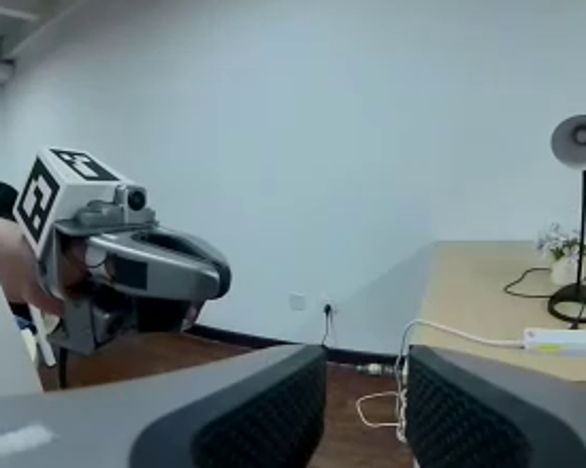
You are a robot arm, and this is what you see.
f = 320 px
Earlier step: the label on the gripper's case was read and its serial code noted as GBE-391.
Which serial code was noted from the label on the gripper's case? GBE-391
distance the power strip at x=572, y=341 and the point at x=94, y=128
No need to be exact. 10 feet or so.
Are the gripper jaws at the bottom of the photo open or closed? They are open, with a gap between them.
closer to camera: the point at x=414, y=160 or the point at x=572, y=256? The point at x=572, y=256.
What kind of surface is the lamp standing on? A light wooden desk
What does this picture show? A gripper's view of a room with a pale wall, a desk holding a lamp and flowers, and another hand-held gripper with black-and-white markers on the left.
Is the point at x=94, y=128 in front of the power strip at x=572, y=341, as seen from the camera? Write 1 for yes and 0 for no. 0
